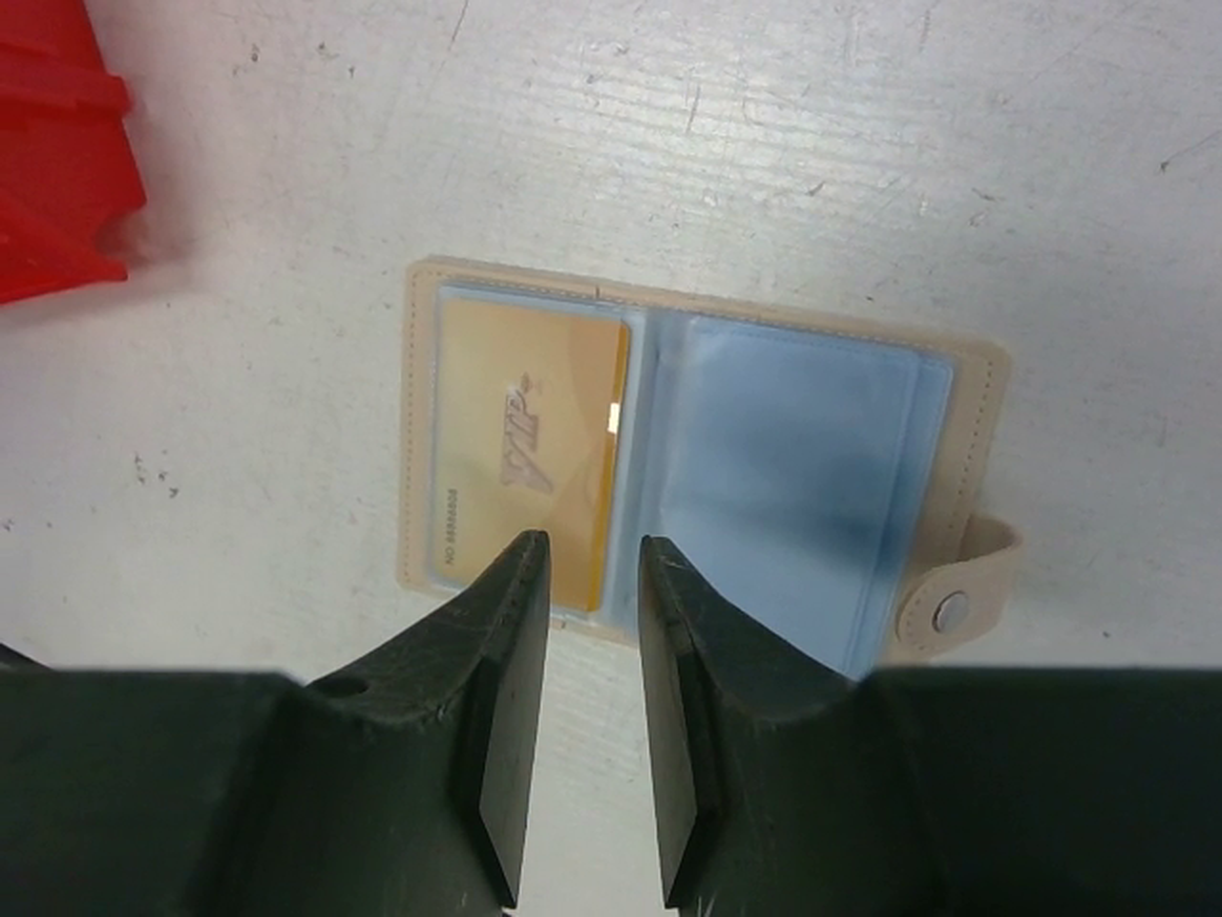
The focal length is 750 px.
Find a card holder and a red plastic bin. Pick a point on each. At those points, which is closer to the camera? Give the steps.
Card holder: at (804, 447), depth ≈ 19.0 cm
Red plastic bin: at (69, 176), depth ≈ 21.8 cm
Compare the depths: 19.0 < 21.8
Closer: card holder
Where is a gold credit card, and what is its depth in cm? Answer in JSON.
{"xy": [527, 377], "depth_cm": 20.9}
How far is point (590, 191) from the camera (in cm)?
19.6
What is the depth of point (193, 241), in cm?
24.2
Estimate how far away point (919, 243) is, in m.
0.174
